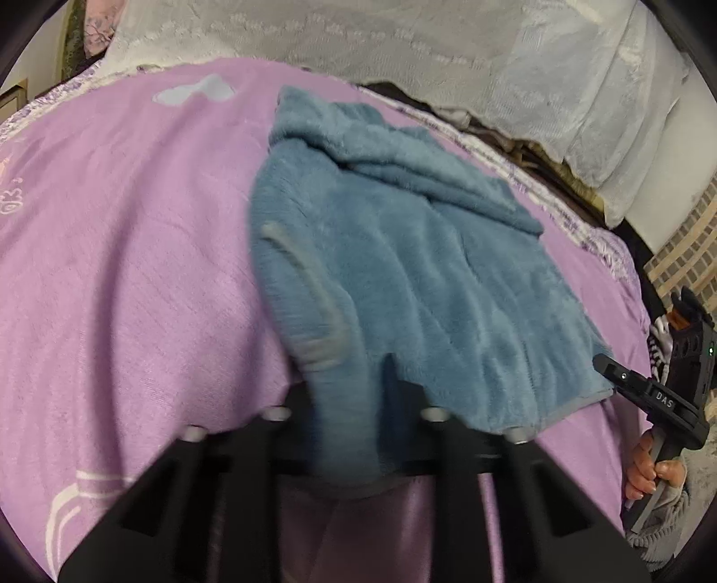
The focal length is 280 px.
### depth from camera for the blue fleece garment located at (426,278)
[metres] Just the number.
0.159

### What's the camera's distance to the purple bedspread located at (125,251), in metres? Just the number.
0.100

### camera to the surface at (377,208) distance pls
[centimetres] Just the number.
19.4

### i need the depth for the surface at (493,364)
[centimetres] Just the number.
12.6

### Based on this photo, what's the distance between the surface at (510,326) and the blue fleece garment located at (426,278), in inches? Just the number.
2.6

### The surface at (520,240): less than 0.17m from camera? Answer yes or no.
No.

